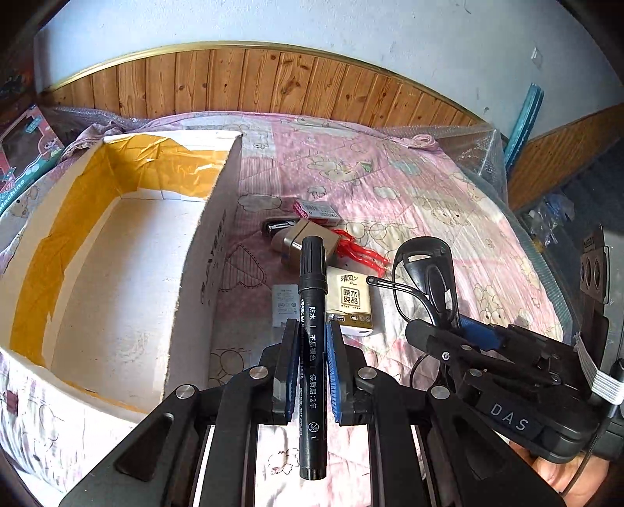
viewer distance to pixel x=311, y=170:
45 centimetres
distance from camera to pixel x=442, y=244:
16 centimetres
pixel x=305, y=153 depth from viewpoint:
49 centimetres
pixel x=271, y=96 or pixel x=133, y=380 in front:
pixel x=133, y=380
